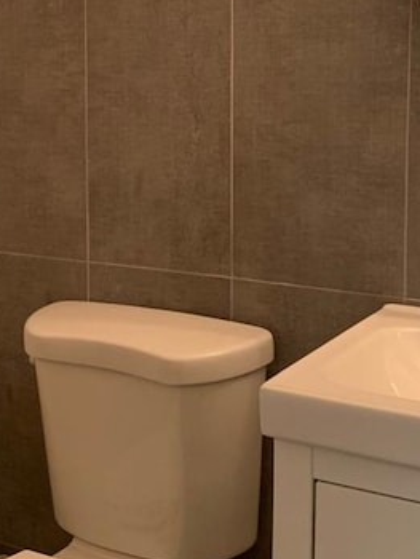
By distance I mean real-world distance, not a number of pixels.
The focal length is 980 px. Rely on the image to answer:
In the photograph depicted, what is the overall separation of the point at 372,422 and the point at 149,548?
65 centimetres

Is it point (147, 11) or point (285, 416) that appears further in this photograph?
point (147, 11)

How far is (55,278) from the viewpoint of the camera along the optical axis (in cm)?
197

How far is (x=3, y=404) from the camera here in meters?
2.07

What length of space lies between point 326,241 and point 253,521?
495 mm

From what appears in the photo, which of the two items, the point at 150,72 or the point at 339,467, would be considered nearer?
the point at 339,467

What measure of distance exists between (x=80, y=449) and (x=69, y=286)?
14.3 inches

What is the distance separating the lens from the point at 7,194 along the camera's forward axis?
199 cm

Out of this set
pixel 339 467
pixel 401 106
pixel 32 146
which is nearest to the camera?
pixel 339 467

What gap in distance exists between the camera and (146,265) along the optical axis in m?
1.87

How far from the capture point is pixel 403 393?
4.85ft

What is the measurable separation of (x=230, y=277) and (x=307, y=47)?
0.43m

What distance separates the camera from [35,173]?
6.38 ft

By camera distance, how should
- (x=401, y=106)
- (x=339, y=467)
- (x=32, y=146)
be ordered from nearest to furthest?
1. (x=339, y=467)
2. (x=401, y=106)
3. (x=32, y=146)

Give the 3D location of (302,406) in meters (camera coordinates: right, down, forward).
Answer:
(0.11, 0.15, 1.25)

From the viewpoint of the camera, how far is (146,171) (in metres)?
1.83

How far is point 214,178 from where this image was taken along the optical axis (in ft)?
5.81

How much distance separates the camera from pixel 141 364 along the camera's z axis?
1.62 meters

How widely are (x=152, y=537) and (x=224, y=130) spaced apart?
2.32ft

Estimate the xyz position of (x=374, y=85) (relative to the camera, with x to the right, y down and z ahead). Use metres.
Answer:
(0.27, -0.32, 1.61)

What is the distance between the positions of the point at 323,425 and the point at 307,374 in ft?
0.27

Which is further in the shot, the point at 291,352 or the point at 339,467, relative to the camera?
the point at 291,352

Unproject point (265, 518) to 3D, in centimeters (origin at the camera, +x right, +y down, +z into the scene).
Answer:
(10, 42, 184)
